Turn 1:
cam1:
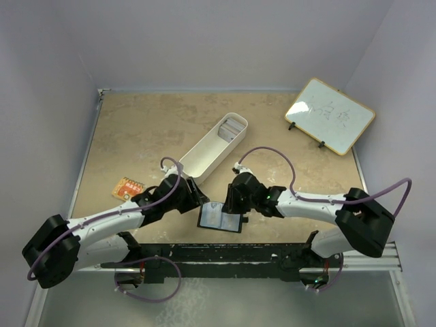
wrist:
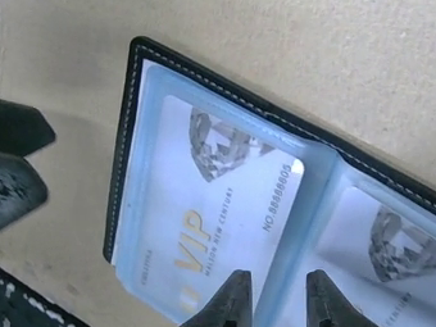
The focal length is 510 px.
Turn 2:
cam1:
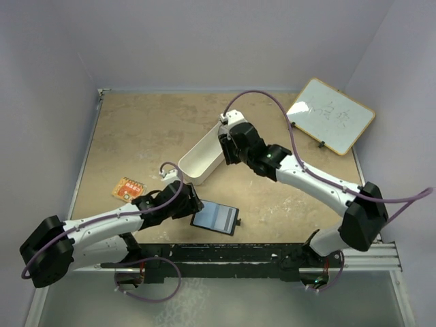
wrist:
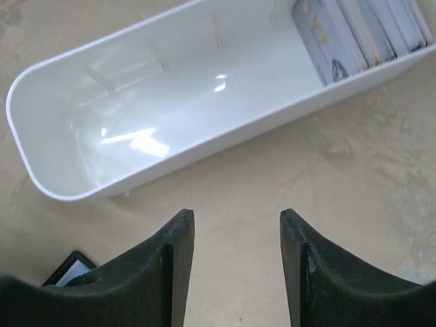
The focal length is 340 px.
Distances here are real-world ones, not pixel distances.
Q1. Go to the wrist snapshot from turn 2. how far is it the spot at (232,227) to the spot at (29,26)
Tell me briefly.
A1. About 27.5 centimeters, straight-line.

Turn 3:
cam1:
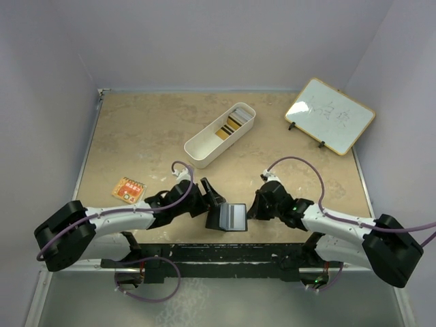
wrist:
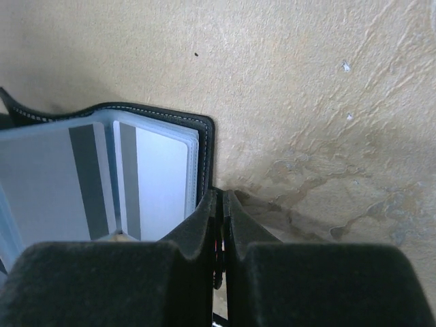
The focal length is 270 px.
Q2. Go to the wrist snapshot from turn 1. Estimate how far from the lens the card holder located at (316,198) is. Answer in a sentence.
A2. It's 15.2 centimeters away.

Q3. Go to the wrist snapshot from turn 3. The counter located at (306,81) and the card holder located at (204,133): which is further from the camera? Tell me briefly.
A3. the card holder

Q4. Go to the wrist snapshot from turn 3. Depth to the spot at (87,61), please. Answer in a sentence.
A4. I'd say 16.7 centimeters.

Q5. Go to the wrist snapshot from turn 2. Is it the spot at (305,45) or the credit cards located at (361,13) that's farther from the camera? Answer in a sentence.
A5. The more distant is the spot at (305,45).

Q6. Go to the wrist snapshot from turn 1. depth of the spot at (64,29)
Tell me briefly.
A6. Estimated at 21.4 centimeters.

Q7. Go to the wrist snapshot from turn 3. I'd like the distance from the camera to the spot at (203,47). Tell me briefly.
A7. Somewhere near 12.9 centimeters.

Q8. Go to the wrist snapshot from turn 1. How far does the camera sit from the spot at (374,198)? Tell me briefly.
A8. Looks like 14.2 centimeters.

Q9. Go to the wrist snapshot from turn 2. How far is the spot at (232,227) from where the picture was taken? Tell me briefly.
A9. Roughly 31.8 centimeters from the viewpoint.

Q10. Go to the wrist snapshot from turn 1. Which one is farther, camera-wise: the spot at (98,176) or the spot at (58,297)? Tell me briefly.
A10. Looks like the spot at (58,297).

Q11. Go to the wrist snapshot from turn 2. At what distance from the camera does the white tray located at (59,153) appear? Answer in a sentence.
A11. It's about 31.0 centimeters away.

